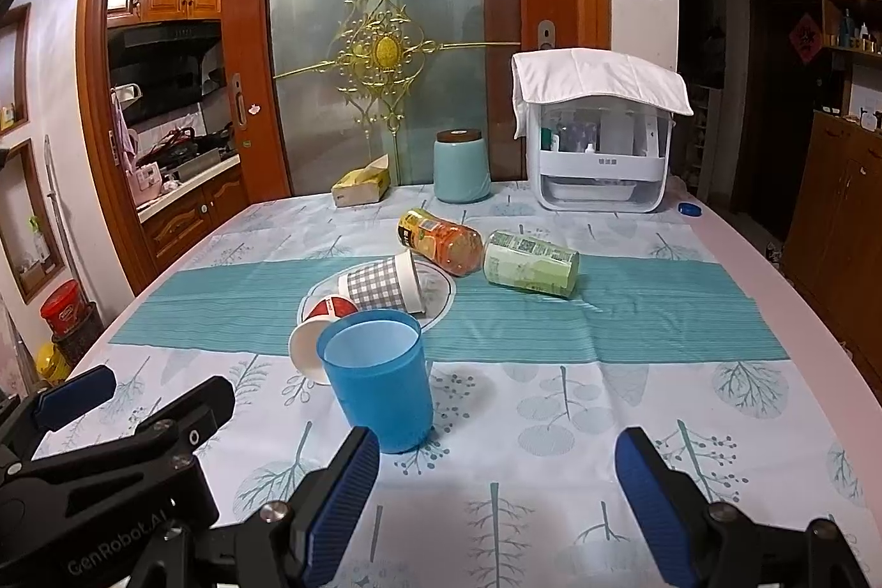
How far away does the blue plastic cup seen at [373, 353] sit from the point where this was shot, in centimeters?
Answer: 26.0cm
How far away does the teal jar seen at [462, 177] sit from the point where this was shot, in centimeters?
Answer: 70.3cm
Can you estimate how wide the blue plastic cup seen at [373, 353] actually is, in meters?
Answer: 0.066m
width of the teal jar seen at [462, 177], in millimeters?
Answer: 105mm
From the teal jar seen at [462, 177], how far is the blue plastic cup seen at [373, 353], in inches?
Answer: 21.2in
